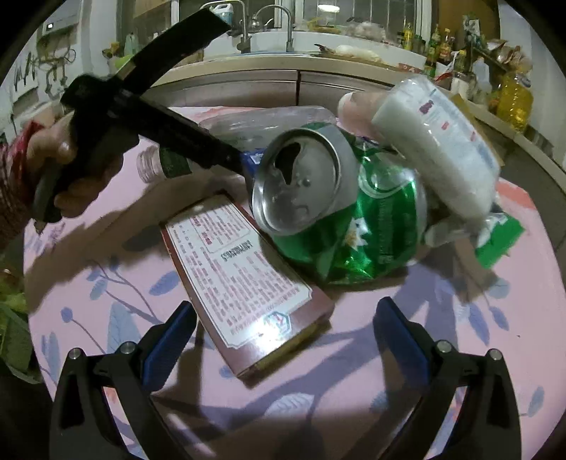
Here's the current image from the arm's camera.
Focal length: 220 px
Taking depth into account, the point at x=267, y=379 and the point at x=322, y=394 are 2.5 cm apart.
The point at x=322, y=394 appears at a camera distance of 7.6 cm.
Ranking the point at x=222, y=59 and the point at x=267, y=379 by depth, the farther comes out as the point at x=222, y=59.
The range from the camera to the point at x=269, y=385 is 8.0 cm.
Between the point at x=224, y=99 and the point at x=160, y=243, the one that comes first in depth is the point at x=160, y=243.
